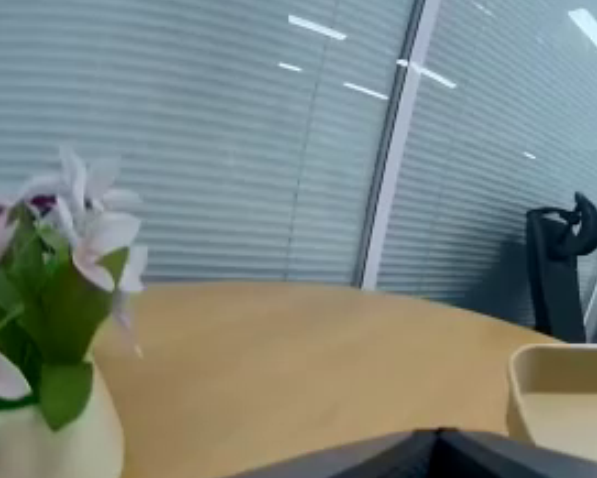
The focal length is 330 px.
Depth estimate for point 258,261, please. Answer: 0.669 m
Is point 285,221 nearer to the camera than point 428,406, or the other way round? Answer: Point 428,406
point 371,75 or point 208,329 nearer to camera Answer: Point 208,329
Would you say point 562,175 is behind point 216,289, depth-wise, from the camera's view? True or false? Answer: True
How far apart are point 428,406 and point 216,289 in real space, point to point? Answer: 0.374 m
